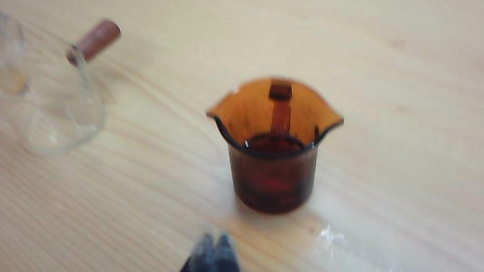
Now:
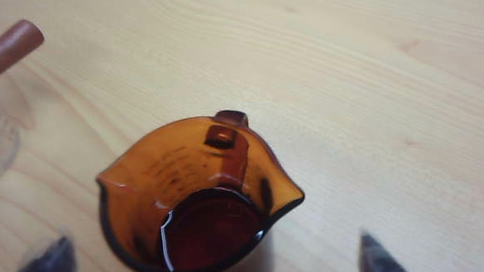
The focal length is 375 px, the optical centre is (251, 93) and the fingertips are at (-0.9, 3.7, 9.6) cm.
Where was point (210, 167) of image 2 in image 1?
[270, 115]
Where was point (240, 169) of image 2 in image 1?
[290, 116]
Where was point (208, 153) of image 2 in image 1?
[270, 104]
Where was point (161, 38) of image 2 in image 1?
[203, 37]
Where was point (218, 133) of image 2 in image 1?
[278, 88]
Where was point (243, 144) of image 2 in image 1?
[296, 95]
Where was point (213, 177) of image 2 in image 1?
[271, 123]
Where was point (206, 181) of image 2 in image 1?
[266, 126]
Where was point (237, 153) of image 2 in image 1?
[290, 104]
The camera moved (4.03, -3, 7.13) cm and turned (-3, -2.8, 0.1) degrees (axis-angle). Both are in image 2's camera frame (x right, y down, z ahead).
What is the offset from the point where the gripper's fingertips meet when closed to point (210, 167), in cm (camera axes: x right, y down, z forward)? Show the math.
Same point in image 1: (270, 115)
Lens distortion: small
With the camera's turn undone = (270, 115) rotated by (3, 2.8, -0.1) degrees = (288, 95)
Shift in x = 288 - 210 = 78 px
Pixels from centre = 288 - 251 = 37 px
Depth = (focal length * move right - pixels from centre * move ahead) / shift = (375 * 4.03 - 37 * 7.13) / 78 = (1511.25 - 263.81) / 78 = 1247.44 / 78 = 16.0 cm
Right of the camera = (x - centre x) * depth / focal length = (210 - 251) * 16.0 / 375 = -1.7 cm
Down from the camera = (y - centre y) * depth / focal length = (167 - 93) * 16.0 / 375 = 3.2 cm
From the fingertips = (right, down, depth) - fingertips = (-1.7, 3.2, 16.0) - (-0.9, 3.7, 9.6) = (-0.8, -0.5, 6.4) cm
Between the fingers? no
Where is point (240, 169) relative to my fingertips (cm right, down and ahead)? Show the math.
Same point in image 1: (290, 116)
Lens distortion: small
With the camera's turn undone = (290, 116) rotated by (3, 2.8, -0.1) degrees = (309, 96)
Shift in y = 96 - 169 = -73 px
Pixels from centre = 96 - 93 = 3 px
Depth = (focal length * move down - pixels from centre * move ahead) / shift = (375 * (-3) - 3 * 7.13) / (-73) = (-1125 - 21.39) / (-73) = -1146.39 / (-73) = 15.7 cm
Right of the camera = (x - centre x) * depth / focal length = (240 - 251) * 15.7 / 375 = -0.5 cm
Down from the camera = (y - centre y) * depth / focal length = (169 - 93) * 15.7 / 375 = 3.2 cm
From the fingertips = (right, down, depth) - fingertips = (-0.5, 3.2, 15.7) - (-0.9, 3.7, 9.6) = (0.4, -0.5, 6.1) cm
Between the fingers? no
